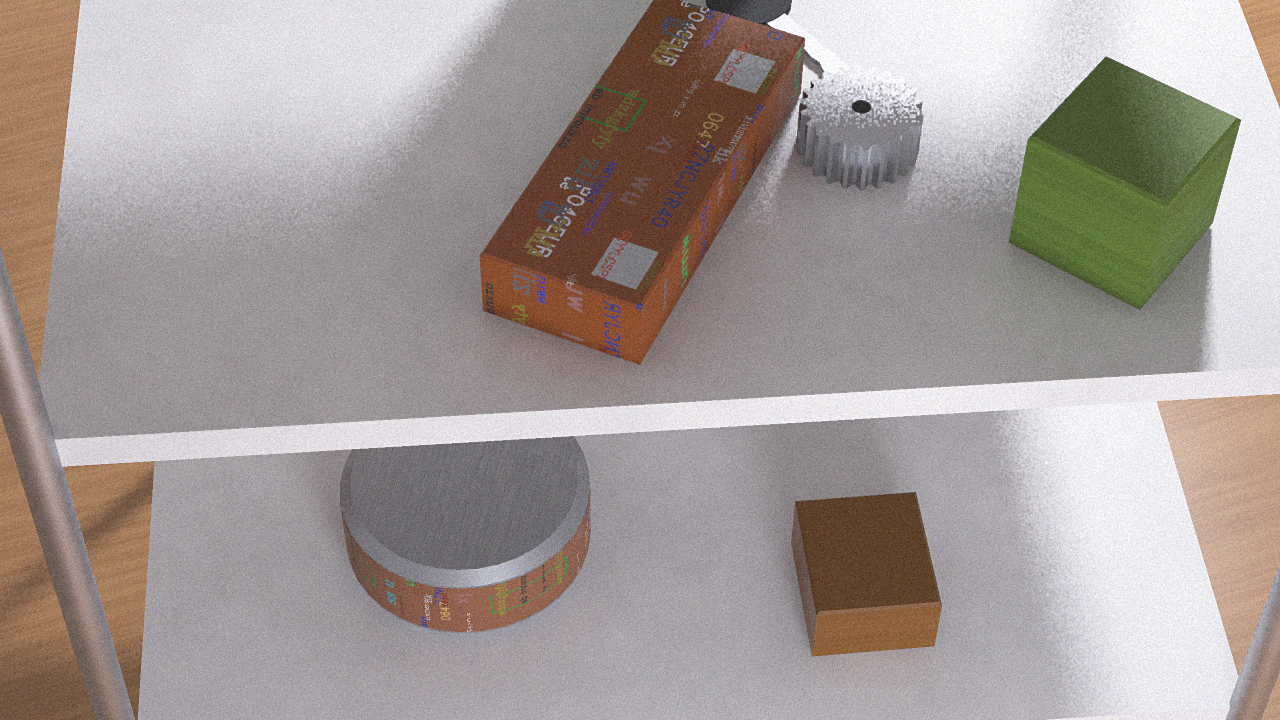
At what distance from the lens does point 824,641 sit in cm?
78.4

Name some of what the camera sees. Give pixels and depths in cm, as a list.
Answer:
- gear (859, 127): 68.3 cm
- block (1122, 181): 63.2 cm

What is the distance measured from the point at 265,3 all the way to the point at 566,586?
0.220 m

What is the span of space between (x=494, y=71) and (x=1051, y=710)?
0.279m

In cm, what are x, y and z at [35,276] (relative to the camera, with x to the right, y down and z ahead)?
(-29.8, -4.1, 115.6)

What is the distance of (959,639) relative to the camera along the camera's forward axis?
31.34 inches

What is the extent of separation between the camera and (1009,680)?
0.785 metres

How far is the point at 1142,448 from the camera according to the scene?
85.1 cm

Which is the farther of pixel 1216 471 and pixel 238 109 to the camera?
pixel 1216 471

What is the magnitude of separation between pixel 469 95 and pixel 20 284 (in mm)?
507

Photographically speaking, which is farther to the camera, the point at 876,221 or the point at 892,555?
the point at 892,555

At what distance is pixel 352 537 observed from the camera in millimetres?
785

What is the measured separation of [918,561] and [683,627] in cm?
8.3

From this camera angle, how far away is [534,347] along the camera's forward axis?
0.648 m

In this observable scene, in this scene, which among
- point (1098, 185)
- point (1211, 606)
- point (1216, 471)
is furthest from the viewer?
point (1216, 471)

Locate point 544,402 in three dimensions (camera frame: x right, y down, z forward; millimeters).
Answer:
(-26, 12, 635)

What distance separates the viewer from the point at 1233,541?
1056 mm

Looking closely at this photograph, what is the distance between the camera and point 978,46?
2.400 feet
